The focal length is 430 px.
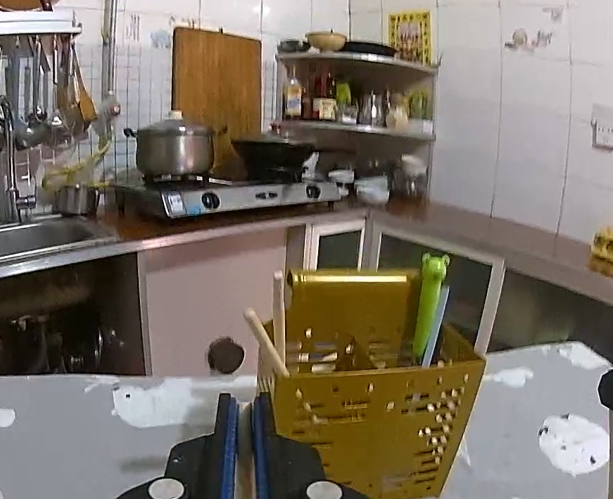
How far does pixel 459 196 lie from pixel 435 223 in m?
0.578

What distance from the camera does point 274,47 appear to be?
1882 millimetres

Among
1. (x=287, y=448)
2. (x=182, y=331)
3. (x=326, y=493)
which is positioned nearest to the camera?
(x=326, y=493)

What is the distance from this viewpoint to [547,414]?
0.424 metres

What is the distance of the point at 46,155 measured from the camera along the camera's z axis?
1.235 metres

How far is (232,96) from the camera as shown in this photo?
175.4 cm

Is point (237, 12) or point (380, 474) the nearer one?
point (380, 474)

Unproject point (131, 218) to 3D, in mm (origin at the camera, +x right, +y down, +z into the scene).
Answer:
(-511, -99, 1215)

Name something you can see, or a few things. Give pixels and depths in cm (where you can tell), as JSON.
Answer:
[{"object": "pot", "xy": [174, 151], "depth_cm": 122.7}, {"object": "gold perforated utensil holder", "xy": [374, 423], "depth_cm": 27.2}, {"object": "sink", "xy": [12, 247]}, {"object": "table", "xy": [33, 451], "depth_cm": 29.0}]

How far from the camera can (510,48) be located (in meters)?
1.656

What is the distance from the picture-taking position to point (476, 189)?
190.6cm

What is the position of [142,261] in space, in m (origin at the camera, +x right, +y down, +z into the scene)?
(-0.403, 0.024, 1.024)

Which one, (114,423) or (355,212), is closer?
(114,423)

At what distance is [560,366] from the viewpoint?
53.5 centimetres

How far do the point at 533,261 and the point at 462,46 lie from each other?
1.149 metres

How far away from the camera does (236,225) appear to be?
47.10 inches

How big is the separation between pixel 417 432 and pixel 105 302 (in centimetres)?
105.2

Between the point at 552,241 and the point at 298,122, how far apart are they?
1.195 meters
